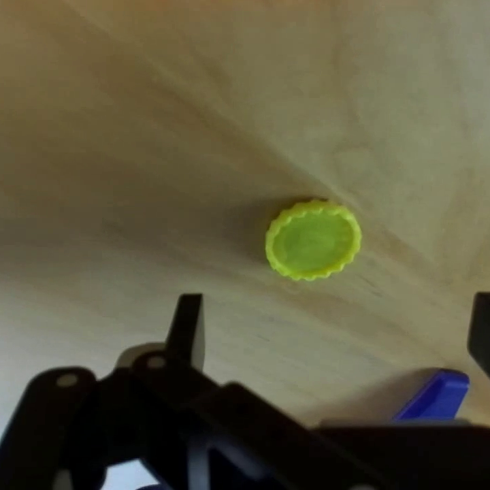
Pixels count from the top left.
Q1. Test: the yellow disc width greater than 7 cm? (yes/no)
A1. no

